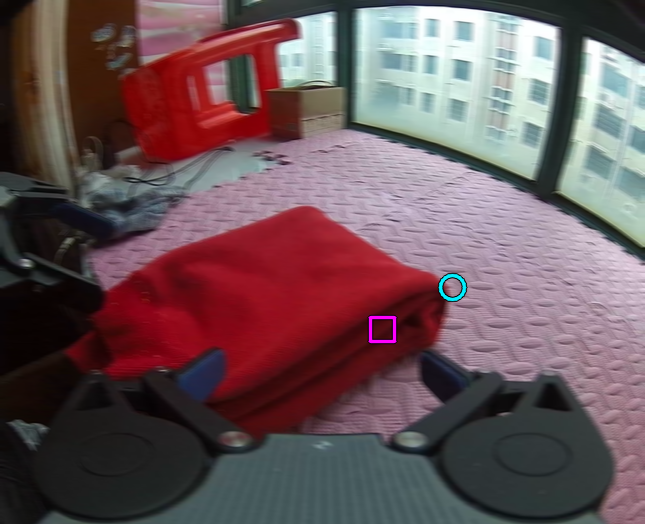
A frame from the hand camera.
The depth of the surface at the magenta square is 191 millimeters.
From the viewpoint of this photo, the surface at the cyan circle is 287 millimeters away.
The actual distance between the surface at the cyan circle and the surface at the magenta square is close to 136 millimeters.
